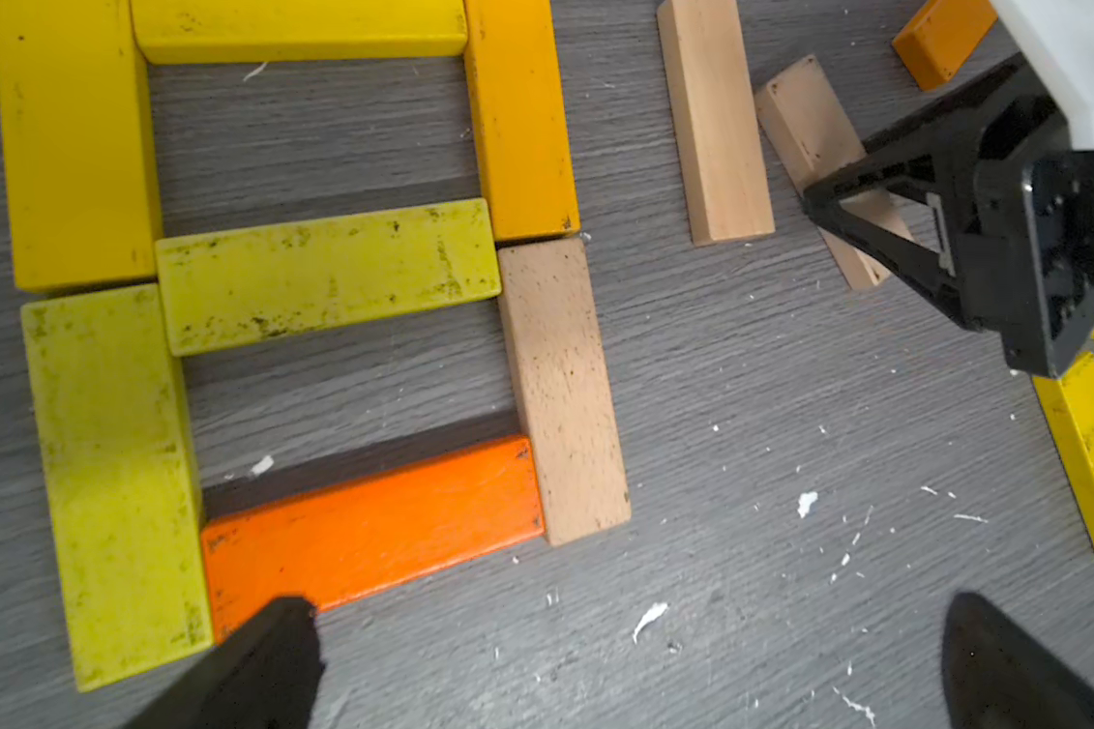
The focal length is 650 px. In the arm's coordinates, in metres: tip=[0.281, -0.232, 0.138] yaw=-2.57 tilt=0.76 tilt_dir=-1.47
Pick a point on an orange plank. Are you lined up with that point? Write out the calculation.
Orange plank: pixel (379, 531)
Spot straight below the gripper: (467, 519)
Offset right in the picture ≈ -0.025 m
Offset up in the picture ≈ -0.002 m
Picture right, in the arm's axes = (cos(yaw), sin(yaw)) = (cos(-2.57), sin(-2.57)) = (-0.841, -0.541)
Picture up, in the arm's axes = (-sin(yaw), cos(yaw)) = (0.541, -0.841)
Move = offset right × picture right + offset up × picture up = -0.025 × (-0.841, -0.541) + (-0.002) × (0.541, -0.841) = (0.020, 0.015) m
Goal = tip + move = (0.281, -0.232) + (0.020, 0.015) = (0.301, -0.217) m
Distance to move = √(0.020² + 0.015²) = 0.025 m
Lined up (within 0.02 m)? 0.025 ≥ 0.02, so no
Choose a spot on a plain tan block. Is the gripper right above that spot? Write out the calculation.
Plain tan block: pixel (702, 40)
Spot straight below the gripper: (467, 519)
Offset right in the picture ≈ 0.081 m
Offset up in the picture ≈ 0.159 m
Picture right, in the arm's axes = (cos(yaw), sin(yaw)) = (cos(-2.57), sin(-2.57)) = (-0.841, -0.541)
Picture up, in the arm's axes = (-sin(yaw), cos(yaw)) = (0.541, -0.841)
Move = offset right × picture right + offset up × picture up = 0.081 × (-0.841, -0.541) + 0.159 × (0.541, -0.841) = (0.018, -0.178) m
Goal = tip + move = (0.281, -0.232) + (0.018, -0.178) = (0.299, -0.410) m
Distance to move = √(0.018² + (-0.178)²) = 0.179 m
Lined up (within 0.02 m)? 0.179 ≥ 0.02, so no
